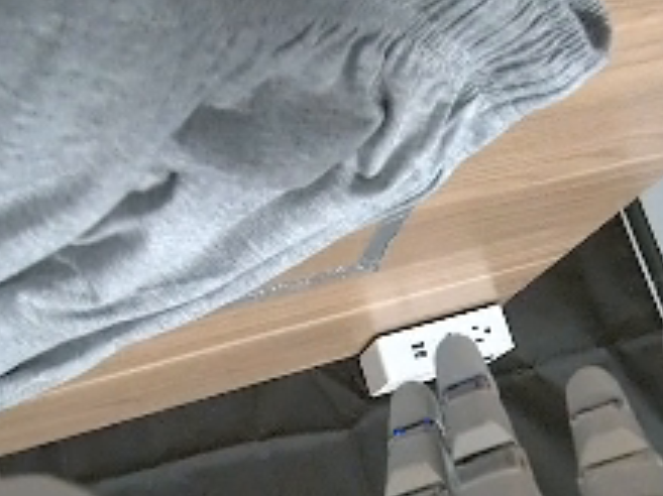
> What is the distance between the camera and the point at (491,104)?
Close to 25.6 centimetres.
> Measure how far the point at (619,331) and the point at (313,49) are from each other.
That's roughly 64.7 centimetres.
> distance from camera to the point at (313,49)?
Roughly 20.5 centimetres.
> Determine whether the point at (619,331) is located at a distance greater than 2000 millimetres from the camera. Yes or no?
no
